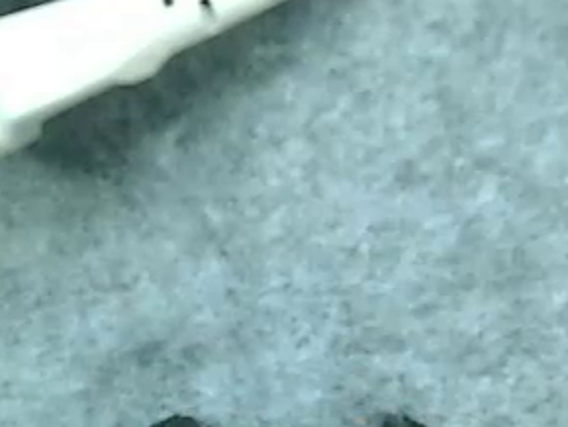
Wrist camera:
Taking depth into account, the spot at (261, 79) and the spot at (53, 10) are 3 centimetres apart.
The spot at (53, 10) sits 9 centimetres from the camera.
In this image, the depth of the spot at (367, 53) is roughly 11 centimetres.
